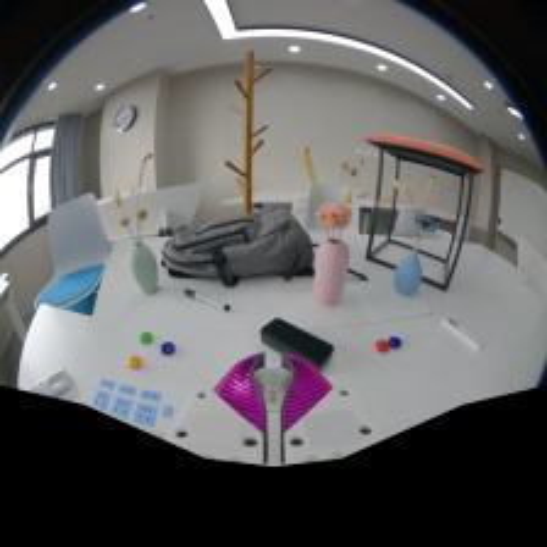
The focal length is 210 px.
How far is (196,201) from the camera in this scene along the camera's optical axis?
1359 millimetres

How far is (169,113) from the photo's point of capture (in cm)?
192.7

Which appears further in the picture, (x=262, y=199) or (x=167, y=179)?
(x=167, y=179)

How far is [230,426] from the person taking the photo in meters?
0.070

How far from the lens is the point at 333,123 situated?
2099mm

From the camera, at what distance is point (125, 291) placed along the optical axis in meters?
0.533

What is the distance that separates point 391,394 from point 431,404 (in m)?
0.086

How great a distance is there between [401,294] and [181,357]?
1.941 ft

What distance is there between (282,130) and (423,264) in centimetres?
228.0

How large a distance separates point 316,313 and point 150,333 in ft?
1.218

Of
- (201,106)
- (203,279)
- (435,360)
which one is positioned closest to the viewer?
(435,360)

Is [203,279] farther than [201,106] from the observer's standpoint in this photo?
No

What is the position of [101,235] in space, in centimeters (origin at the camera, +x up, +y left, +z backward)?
(19.0, 88.6, -81.0)

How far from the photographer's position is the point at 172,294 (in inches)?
21.21

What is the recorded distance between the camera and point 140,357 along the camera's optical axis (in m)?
0.323

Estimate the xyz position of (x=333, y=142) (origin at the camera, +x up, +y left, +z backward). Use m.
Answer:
(1.616, -0.741, -2.229)

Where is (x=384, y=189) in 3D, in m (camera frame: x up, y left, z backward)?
(1.137, -1.510, -2.470)

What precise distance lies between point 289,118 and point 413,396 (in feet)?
9.127

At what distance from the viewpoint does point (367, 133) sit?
2.126 meters

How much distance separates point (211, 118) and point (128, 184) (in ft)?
4.294

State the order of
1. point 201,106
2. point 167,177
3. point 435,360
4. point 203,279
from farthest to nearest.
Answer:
1. point 167,177
2. point 201,106
3. point 203,279
4. point 435,360

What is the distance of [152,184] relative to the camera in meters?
2.047
